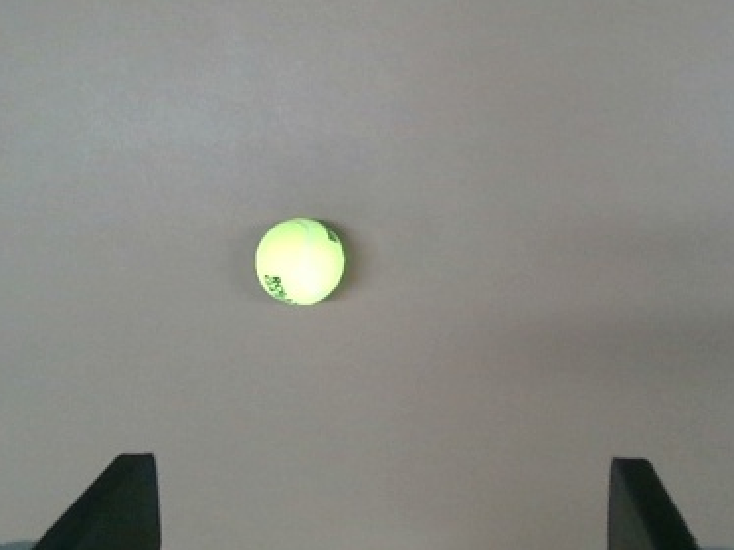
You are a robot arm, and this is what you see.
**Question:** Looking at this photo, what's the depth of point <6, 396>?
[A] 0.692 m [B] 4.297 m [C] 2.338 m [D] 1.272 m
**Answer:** [A] 0.692 m

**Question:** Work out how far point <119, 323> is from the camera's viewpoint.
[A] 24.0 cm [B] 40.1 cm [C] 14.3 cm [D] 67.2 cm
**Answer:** [D] 67.2 cm

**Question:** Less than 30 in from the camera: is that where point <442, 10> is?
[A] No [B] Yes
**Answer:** [B] Yes

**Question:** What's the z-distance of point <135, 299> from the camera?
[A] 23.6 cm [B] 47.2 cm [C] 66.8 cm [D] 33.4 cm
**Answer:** [C] 66.8 cm

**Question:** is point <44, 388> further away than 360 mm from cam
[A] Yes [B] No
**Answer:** [A] Yes

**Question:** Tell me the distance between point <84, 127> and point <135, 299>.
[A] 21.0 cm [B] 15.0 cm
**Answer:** [B] 15.0 cm

